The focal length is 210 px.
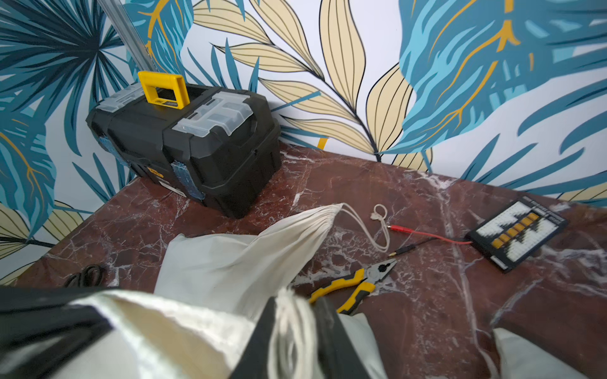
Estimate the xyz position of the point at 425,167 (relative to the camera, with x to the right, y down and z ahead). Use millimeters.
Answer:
(287, -40, 481)

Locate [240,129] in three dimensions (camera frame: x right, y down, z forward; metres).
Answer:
(-0.103, -0.094, 0.377)

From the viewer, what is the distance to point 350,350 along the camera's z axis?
0.212 ft

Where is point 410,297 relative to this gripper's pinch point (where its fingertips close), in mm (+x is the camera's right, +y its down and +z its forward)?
(168, 106, 226)

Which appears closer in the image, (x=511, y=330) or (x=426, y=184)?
(x=511, y=330)

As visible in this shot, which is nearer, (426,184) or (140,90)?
(426,184)

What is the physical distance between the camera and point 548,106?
330mm

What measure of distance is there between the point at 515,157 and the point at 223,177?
1.755 feet

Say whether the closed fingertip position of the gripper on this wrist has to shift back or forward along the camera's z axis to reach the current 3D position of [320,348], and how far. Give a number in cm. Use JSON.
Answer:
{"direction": "back", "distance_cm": 1.9}

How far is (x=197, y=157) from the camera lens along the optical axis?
33.4 centimetres

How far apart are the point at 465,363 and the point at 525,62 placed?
396 mm

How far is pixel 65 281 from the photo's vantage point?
1.333ft

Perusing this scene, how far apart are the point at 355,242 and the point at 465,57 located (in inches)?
12.98

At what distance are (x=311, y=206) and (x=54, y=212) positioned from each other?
24.53 inches

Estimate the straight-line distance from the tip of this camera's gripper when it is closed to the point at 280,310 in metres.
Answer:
0.015

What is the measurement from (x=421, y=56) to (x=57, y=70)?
75.2 cm

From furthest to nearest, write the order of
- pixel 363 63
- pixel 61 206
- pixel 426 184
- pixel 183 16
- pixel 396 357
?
pixel 61 206
pixel 183 16
pixel 426 184
pixel 363 63
pixel 396 357

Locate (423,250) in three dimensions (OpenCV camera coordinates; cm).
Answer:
(21.3, 10.2, 36.2)

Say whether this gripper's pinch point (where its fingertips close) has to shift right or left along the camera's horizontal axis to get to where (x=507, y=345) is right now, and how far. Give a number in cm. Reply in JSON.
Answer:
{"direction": "right", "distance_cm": 24.5}

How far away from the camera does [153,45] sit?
0.576 metres

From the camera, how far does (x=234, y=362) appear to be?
96 mm

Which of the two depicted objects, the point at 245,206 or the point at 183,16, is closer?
the point at 245,206

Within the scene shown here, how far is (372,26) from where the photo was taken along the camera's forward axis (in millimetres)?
355

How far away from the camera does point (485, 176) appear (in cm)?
43.9

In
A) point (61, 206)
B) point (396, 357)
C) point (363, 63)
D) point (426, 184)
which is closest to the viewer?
point (396, 357)

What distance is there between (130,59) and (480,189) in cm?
90.9

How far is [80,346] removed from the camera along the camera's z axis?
10.5cm
